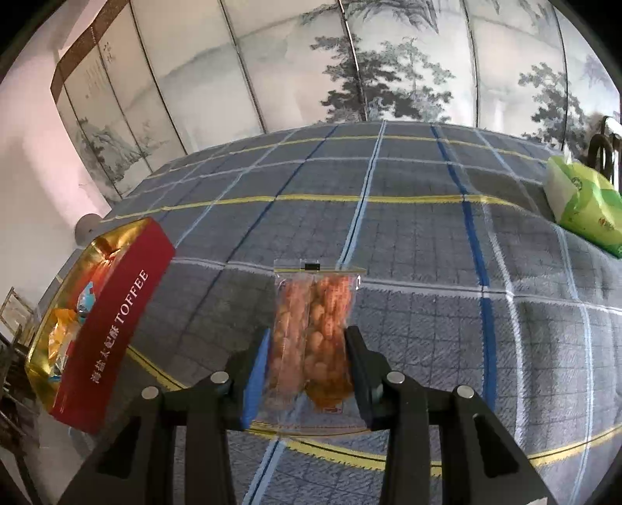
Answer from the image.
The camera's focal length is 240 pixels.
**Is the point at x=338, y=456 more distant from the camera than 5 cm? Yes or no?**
Yes.

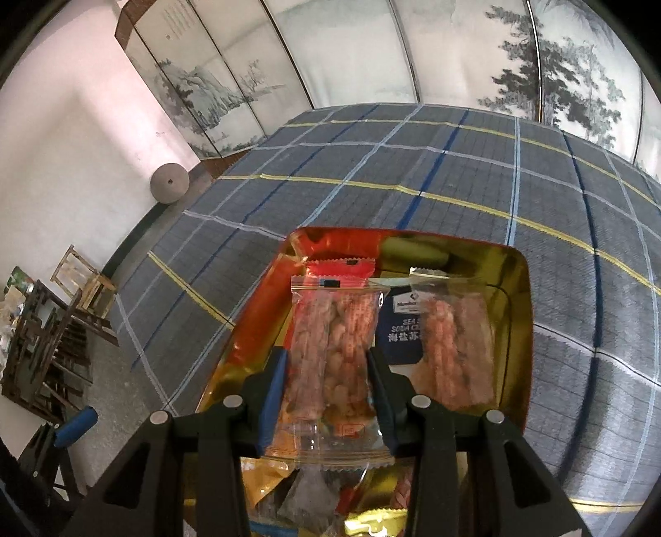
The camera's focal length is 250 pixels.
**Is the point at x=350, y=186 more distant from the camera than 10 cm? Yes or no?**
Yes.

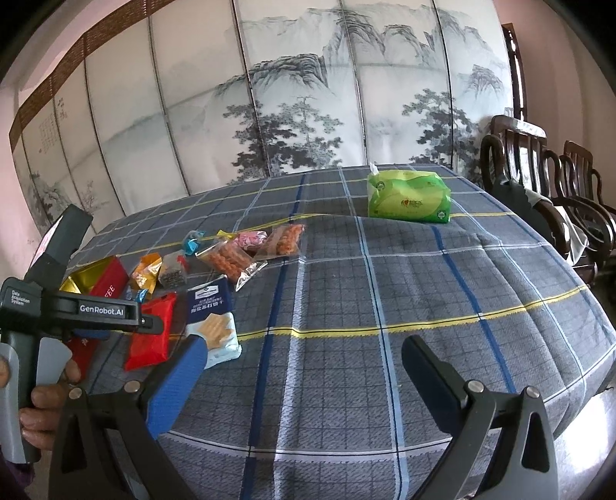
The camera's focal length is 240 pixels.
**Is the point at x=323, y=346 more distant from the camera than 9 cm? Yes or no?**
Yes.

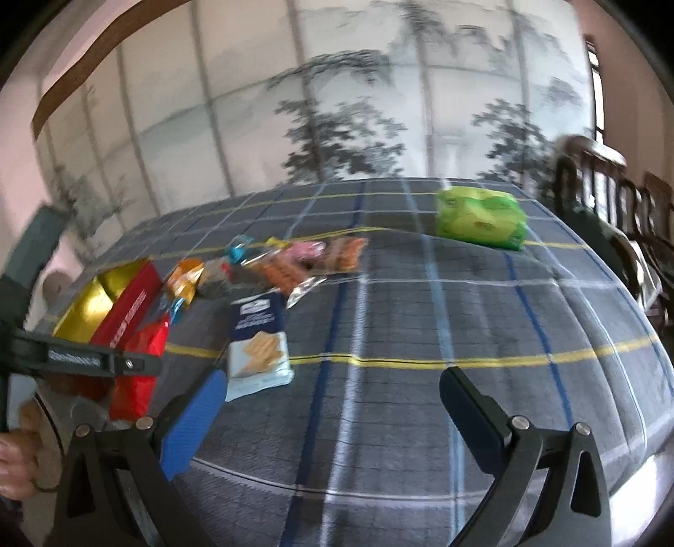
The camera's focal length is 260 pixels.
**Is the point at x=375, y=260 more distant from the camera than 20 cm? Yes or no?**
Yes.

